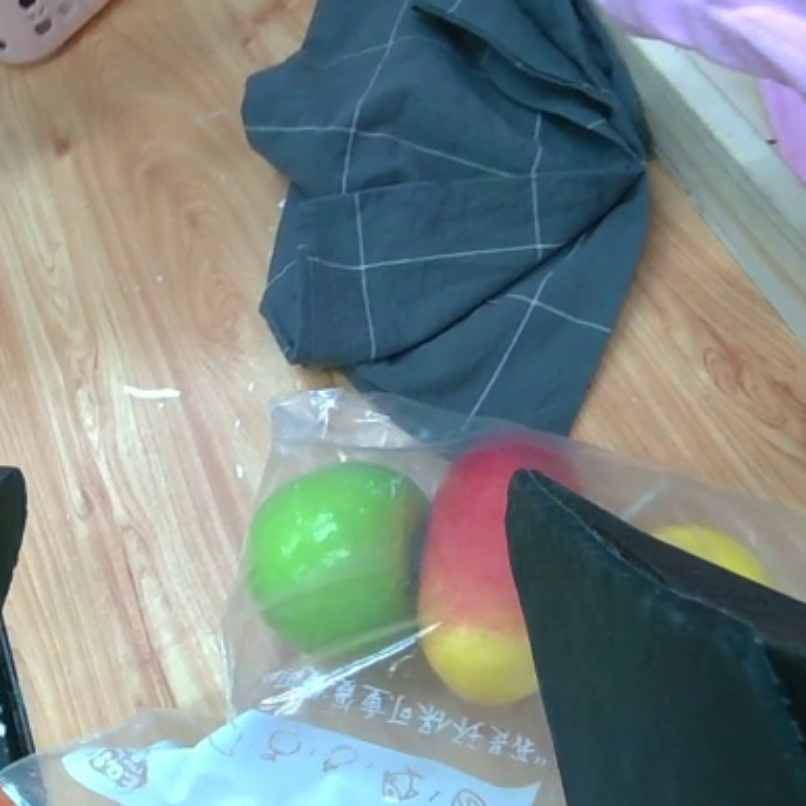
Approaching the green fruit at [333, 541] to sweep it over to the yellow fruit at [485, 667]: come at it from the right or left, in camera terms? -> left
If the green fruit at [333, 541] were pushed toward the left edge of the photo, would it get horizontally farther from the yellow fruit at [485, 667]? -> yes
